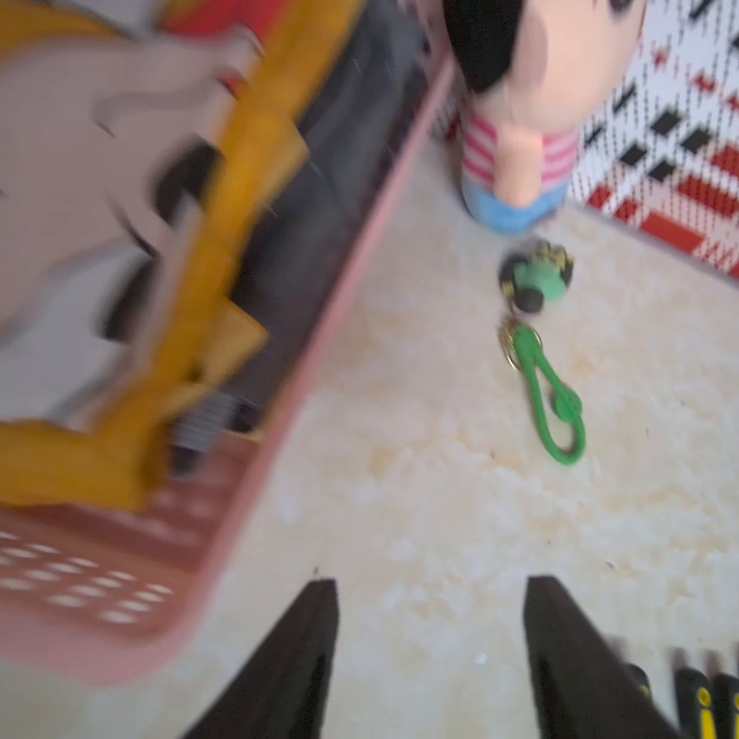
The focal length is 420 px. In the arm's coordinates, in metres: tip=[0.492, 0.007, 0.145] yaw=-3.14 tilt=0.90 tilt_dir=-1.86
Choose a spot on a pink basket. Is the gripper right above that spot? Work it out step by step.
Pink basket: pixel (60, 617)
Where the gripper would land: (340, 568)
Error right in the image ≈ -0.088 m
Error up in the image ≈ -0.006 m
Image right, in the arm's axes = (cos(yaw), sin(yaw)) = (cos(-3.14), sin(-3.14)) = (-1.000, -0.002)
Image up, in the arm's axes = (-sin(yaw), cos(yaw)) = (0.002, -1.000)
Move = error right × image right + error up × image up = -0.088 × (-1.000, -0.002) + (-0.006) × (0.002, -1.000) = (0.088, 0.006) m
Goal = tip + move = (0.492, 0.007) + (0.088, 0.006) = (0.580, 0.013) m
Length of the move = √(0.088² + 0.006²) = 0.088 m
Lined up (within 0.02 m)? 0.088 ≥ 0.02, so no
